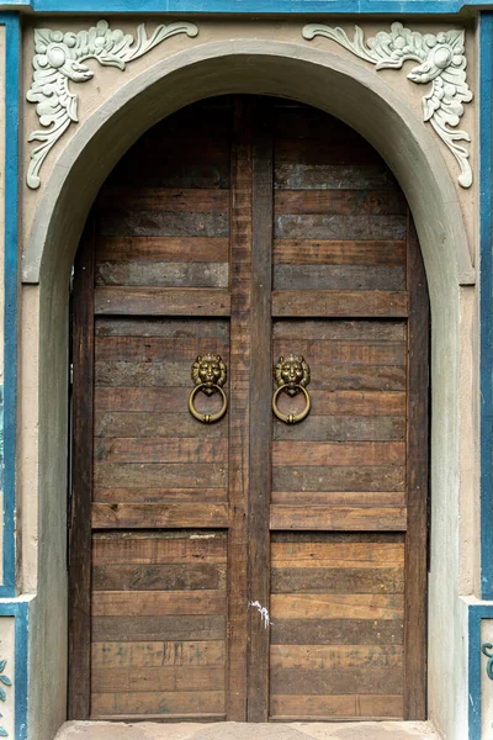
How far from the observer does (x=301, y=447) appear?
3.86 metres

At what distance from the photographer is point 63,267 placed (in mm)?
3682

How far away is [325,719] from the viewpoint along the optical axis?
3.82m

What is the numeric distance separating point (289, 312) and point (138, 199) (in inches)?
30.6

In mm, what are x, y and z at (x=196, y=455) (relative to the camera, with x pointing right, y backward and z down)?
(-206, -3859, 353)

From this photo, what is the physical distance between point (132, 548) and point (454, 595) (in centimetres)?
129

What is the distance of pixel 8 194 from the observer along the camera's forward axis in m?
3.33

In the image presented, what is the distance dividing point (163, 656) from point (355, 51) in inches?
97.6

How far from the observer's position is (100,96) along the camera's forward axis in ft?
11.1

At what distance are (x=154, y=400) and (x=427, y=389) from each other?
44.2 inches

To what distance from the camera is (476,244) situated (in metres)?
3.39

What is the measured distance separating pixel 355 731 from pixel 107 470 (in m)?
1.44

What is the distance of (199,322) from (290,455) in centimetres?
67

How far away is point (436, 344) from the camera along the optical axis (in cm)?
376

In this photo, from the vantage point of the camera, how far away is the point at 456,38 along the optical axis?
134 inches

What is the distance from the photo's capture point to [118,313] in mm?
3830

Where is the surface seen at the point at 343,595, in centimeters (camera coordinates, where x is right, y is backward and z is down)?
(40, -385, 92)

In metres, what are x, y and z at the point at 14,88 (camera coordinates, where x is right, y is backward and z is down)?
(-0.82, -3.32, -1.00)
